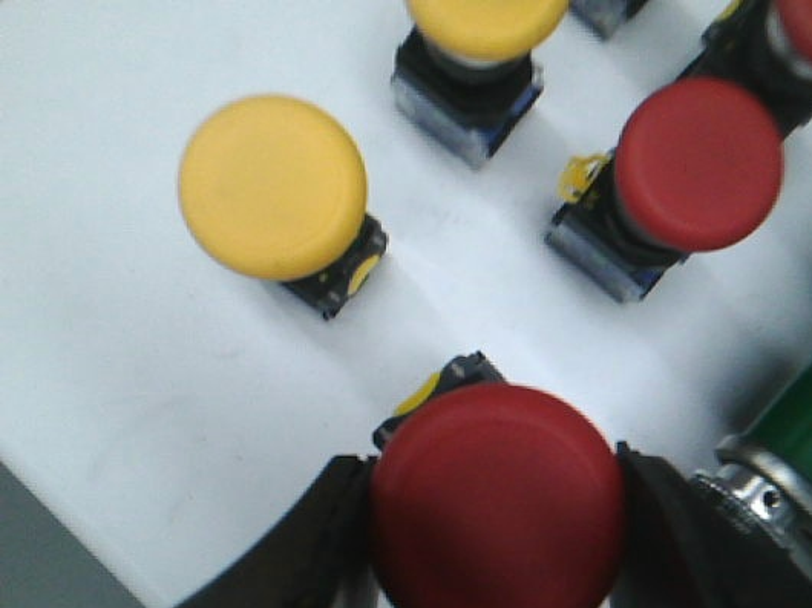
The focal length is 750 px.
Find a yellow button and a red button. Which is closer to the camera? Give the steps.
Yellow button: pixel (273, 179), depth: about 15.7 cm
Red button: pixel (498, 519), depth: about 10.8 cm
Comparison: 10.8 < 15.7
Closer: red button
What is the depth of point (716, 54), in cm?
21.0
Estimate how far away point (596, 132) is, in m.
0.244
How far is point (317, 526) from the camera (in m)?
0.095
